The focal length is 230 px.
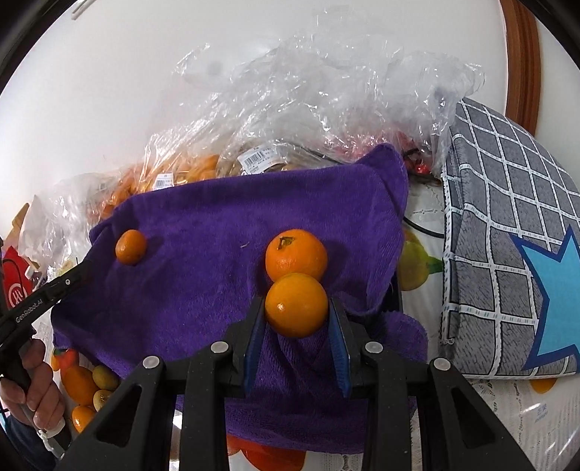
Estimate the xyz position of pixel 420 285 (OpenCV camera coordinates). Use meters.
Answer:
(0.098, 0.037, 0.150)

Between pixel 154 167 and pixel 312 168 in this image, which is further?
pixel 154 167

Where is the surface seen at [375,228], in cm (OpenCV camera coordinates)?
(6.2, -0.5, 16.0)

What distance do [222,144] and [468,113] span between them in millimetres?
330

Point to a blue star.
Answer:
(562, 296)

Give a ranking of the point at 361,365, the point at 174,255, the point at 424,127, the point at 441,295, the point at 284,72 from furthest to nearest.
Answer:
the point at 284,72 → the point at 174,255 → the point at 424,127 → the point at 441,295 → the point at 361,365

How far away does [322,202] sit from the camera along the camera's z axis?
0.700ft

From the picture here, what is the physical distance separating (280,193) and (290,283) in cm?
13.5

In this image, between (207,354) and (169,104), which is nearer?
(207,354)

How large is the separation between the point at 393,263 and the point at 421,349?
2.14 inches

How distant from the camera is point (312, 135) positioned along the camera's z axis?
24.8 centimetres

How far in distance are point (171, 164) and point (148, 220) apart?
0.099 metres

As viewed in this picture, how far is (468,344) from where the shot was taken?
0.293 feet

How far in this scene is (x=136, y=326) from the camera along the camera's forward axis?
16.2 cm

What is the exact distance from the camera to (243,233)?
0.216 metres

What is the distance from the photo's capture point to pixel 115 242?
0.243 m

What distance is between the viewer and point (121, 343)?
0.488ft

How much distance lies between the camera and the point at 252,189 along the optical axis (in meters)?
0.235
